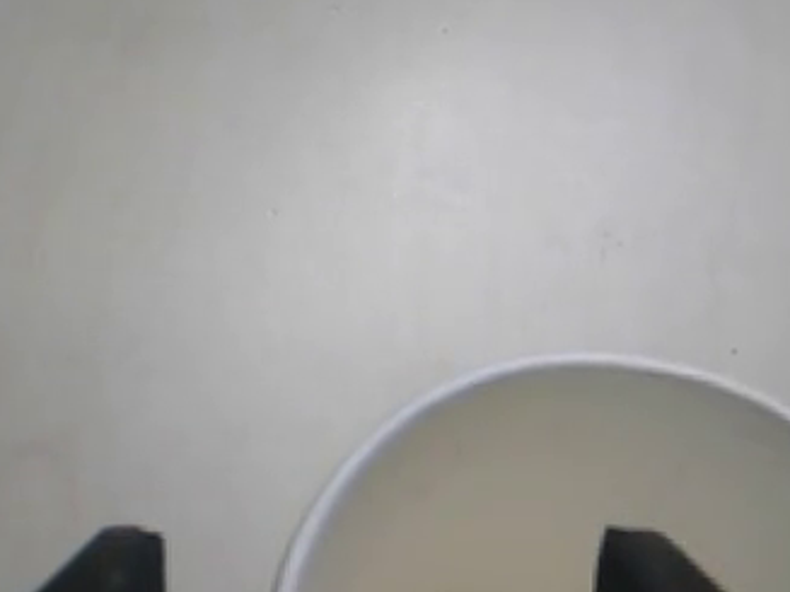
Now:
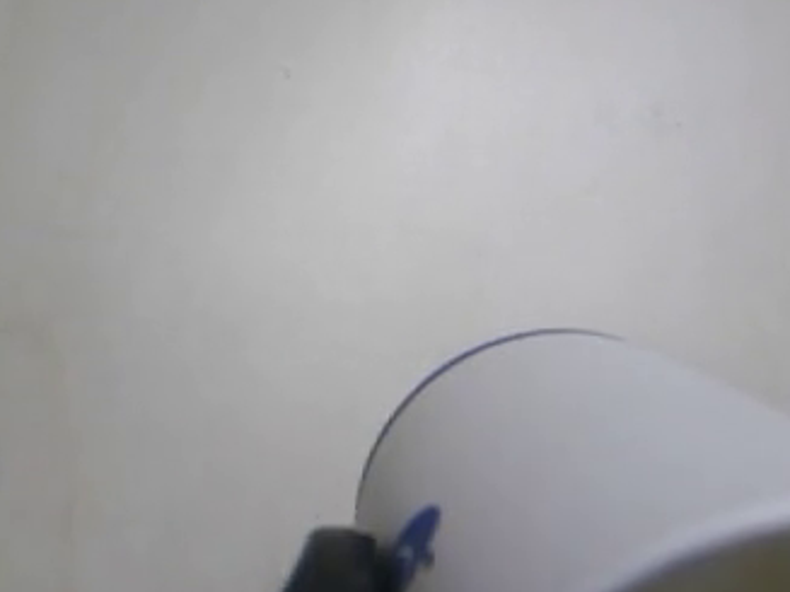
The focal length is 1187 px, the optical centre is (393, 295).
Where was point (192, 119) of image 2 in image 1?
[188, 255]
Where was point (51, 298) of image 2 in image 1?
[67, 421]
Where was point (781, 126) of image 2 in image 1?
[713, 242]
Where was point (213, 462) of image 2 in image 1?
[212, 564]
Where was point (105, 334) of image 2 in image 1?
[114, 452]
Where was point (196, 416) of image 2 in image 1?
[196, 523]
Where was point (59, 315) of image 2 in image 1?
[74, 436]
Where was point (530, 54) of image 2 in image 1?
[487, 184]
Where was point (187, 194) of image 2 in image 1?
[185, 322]
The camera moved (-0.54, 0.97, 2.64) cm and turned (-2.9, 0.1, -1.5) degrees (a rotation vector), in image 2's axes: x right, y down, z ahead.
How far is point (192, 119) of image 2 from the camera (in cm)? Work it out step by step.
Match in image 1: (188, 255)
Lens distortion: small
With the camera's turn undone = (188, 255) rotated by (2.9, -0.1, 1.5) degrees = (187, 189)
Parallax in y = 189 - 119 = 70 px
Pixels from centre = 189 - 295 = -106 px
Depth = (focal length * move down - pixels from centre * move ahead) / parallax = (1187 * 0.97 - (-106) * 2.64) / 70 = (1151.39 - (-279.84)) / 70 = 1431.23 / 70 = 20.4 cm
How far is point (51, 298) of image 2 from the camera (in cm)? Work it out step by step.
Match in image 1: (67, 421)
Lens distortion: small
With the camera's turn undone = (67, 421) rotated by (2.9, -0.1, 1.5) degrees = (64, 352)
Parallax in y = 352 - 298 = 54 px
Pixels from centre = 352 - 295 = 57 px
Depth = (focal length * move down - pixels from centre * move ahead) / parallax = (1187 * 0.97 - 57 * 2.64) / 54 = (1151.39 - 150.48) / 54 = 1000.91 / 54 = 18.5 cm
